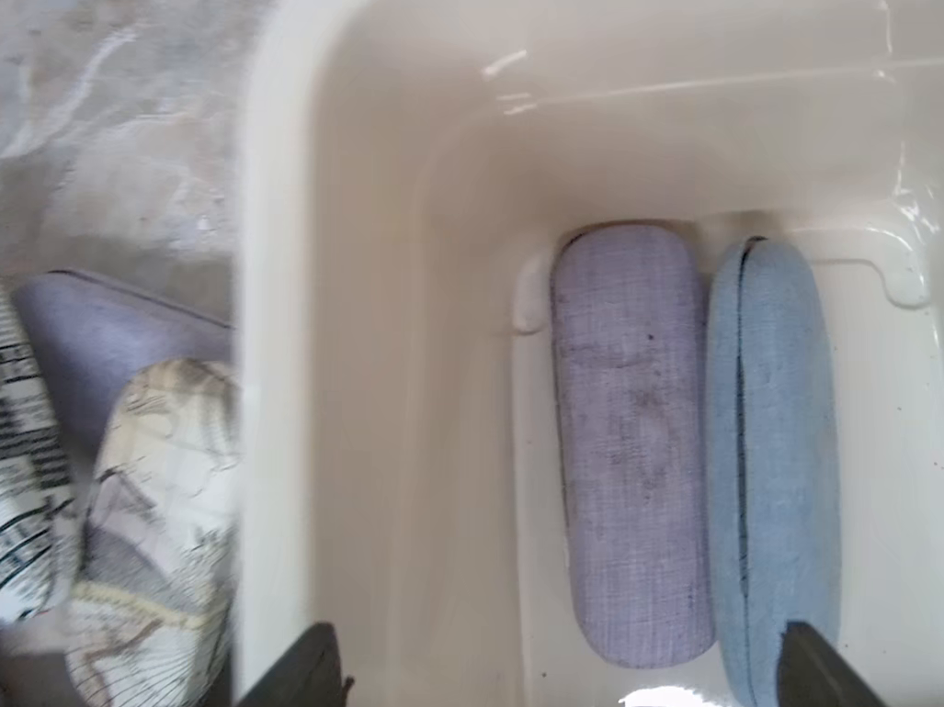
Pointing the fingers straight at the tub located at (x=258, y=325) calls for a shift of 51 mm left and 36 mm up.
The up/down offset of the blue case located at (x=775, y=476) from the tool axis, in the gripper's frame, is 60 mm down.
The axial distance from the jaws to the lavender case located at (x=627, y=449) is 120 mm.
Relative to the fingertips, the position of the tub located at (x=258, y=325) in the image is higher.
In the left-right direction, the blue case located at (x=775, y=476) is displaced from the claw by 77 mm right.
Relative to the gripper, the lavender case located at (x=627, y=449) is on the right.
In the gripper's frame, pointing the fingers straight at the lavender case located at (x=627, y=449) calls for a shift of 27 mm right and 62 mm down.
